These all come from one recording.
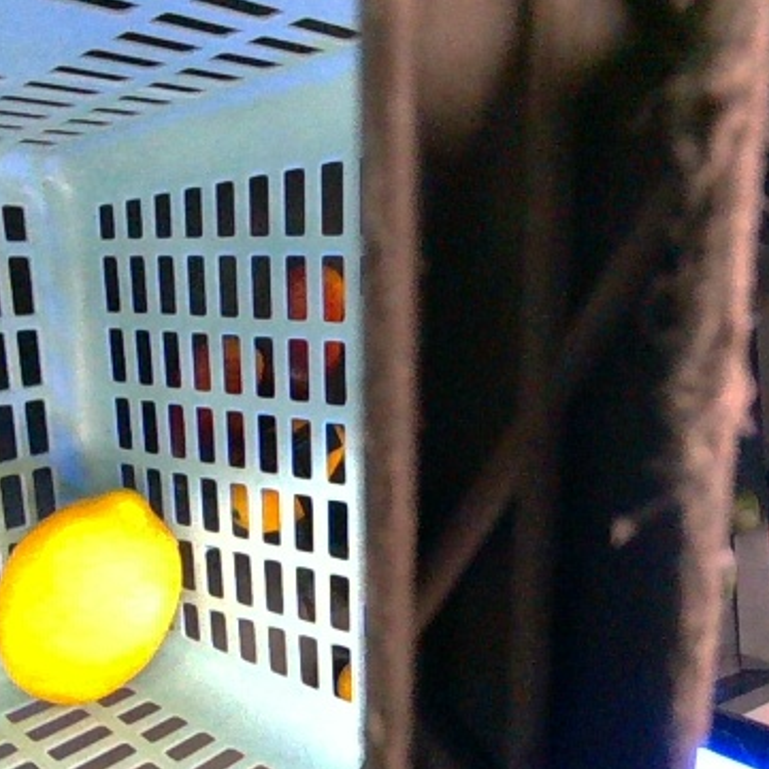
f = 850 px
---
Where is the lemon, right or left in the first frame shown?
left
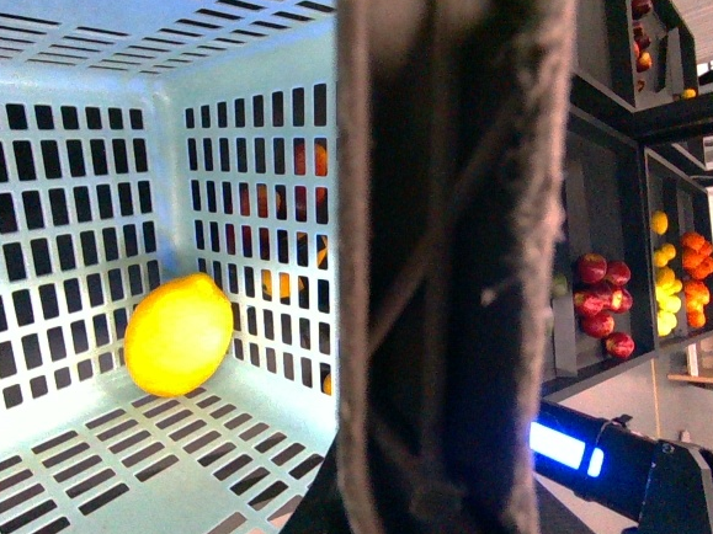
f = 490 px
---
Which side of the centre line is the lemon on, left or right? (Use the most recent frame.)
left
